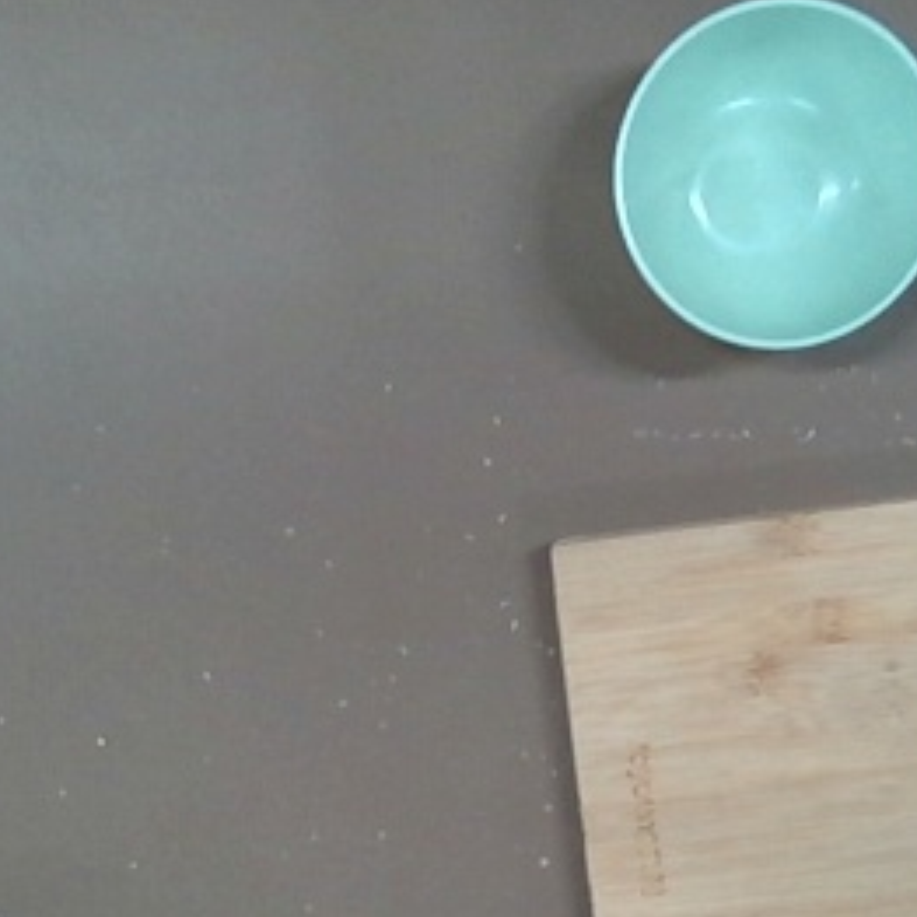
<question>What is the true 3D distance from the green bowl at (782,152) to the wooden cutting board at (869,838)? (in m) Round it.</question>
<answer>About 0.28 m.</answer>
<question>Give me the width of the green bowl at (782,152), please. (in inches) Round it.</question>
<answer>About 5 in.</answer>
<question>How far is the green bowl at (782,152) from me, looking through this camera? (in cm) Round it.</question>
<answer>About 51 cm.</answer>
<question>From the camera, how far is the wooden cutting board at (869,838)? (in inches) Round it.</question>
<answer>About 22 in.</answer>
